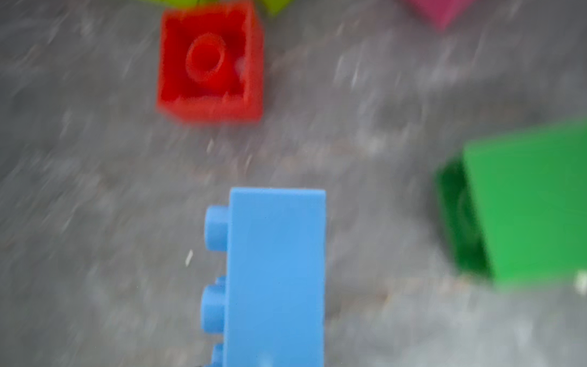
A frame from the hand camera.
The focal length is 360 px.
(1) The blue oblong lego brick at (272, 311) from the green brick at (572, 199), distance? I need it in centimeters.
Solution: Roughly 7.4 cm
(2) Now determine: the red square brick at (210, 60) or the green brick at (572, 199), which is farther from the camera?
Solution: The red square brick
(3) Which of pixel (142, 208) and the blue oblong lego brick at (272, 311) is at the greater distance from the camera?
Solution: Pixel (142, 208)
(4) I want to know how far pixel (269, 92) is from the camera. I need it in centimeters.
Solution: Roughly 13.6 cm
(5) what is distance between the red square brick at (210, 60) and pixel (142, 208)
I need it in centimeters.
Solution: Roughly 6.1 cm
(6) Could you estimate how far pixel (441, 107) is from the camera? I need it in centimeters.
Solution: Roughly 12.8 cm
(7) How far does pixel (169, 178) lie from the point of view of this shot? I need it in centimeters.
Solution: Roughly 13.8 cm
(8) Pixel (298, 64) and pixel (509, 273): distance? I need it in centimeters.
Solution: Roughly 9.1 cm
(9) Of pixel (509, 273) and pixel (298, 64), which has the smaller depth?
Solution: Pixel (509, 273)
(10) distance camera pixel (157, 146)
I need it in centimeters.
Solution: Roughly 14.0 cm
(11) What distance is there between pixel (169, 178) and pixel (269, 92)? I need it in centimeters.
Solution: Roughly 5.0 cm
